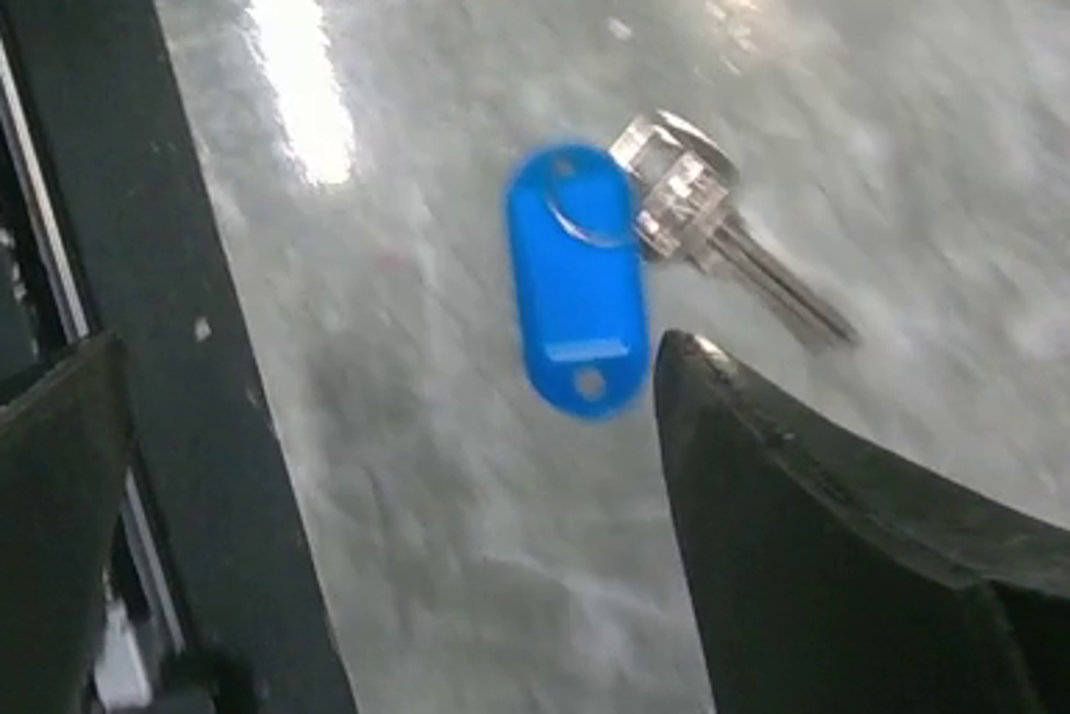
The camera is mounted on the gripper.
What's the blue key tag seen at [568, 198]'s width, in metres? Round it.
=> roughly 0.02 metres
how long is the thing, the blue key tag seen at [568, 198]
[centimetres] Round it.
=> roughly 5 centimetres
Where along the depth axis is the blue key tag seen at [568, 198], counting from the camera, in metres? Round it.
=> roughly 0.19 metres
